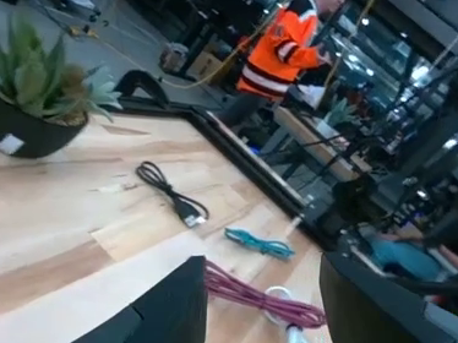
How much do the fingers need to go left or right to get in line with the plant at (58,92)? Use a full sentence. Taken left-right from the claw, the plant at (58,92) is located 6.1 in left.
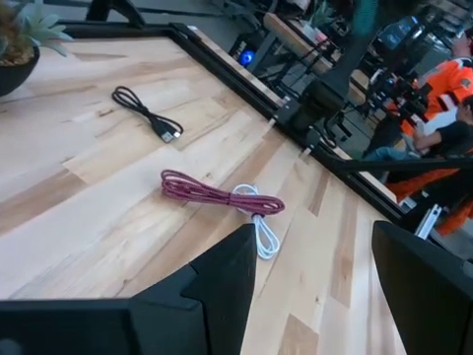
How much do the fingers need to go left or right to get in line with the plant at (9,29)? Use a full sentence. Taken left-right from the claw, the plant at (9,29) is located 10.2 in left.
